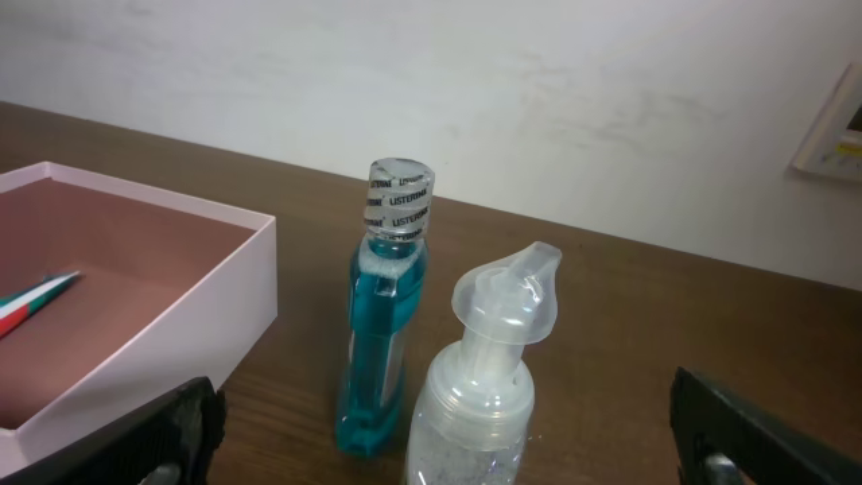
I need the width of the teal mouthwash bottle. Measure in centimeters.
3.2 cm
If I'm looking through this camera, how far away is the teal mouthwash bottle? Measure in centimeters.
21.1 cm
